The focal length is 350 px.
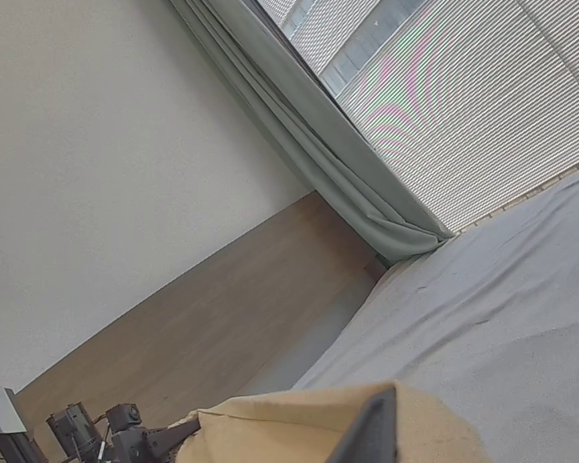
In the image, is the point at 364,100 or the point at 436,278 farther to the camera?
the point at 364,100

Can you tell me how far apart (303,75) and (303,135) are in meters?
0.237

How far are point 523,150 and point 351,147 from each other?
0.639 metres

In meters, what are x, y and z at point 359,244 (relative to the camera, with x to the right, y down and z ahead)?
(0.298, 0.056, 1.487)

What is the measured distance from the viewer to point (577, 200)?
63.4 cm

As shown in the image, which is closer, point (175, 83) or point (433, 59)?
point (433, 59)

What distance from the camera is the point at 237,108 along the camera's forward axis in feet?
5.245

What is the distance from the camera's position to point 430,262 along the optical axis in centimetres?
112.1

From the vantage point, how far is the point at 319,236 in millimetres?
1425

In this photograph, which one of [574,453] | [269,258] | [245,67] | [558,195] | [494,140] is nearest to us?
[574,453]

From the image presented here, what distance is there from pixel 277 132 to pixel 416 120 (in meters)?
0.574

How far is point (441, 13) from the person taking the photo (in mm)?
976

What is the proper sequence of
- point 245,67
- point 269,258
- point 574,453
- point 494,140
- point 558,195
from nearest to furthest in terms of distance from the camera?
point 574,453 → point 558,195 → point 494,140 → point 269,258 → point 245,67

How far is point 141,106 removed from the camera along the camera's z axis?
1382 millimetres

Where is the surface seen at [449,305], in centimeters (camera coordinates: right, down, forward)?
(35.5, 17.5, 72.7)

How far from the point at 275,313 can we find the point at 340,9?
1.179 m

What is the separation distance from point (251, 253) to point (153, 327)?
0.416 meters

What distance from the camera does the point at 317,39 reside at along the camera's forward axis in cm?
136.4

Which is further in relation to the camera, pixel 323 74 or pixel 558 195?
pixel 323 74

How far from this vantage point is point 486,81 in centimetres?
96.9

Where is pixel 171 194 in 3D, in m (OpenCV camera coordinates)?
(-0.433, -0.128, 1.289)

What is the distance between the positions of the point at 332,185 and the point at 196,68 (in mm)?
882

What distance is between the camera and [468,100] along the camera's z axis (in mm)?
1039
